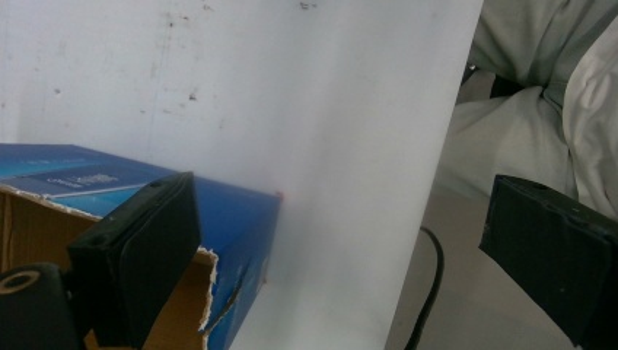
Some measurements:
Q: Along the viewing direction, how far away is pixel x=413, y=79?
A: roughly 30.2 centimetres
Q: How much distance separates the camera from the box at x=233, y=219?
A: roughly 23.0 centimetres
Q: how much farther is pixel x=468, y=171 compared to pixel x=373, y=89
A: roughly 11.4 centimetres
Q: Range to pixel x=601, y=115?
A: roughly 34.9 centimetres
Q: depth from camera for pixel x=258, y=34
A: roughly 31.2 centimetres
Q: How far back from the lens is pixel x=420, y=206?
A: roughly 31.5 centimetres
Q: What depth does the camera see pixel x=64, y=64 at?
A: roughly 33.6 centimetres
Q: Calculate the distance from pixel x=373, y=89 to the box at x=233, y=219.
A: roughly 18.1 centimetres
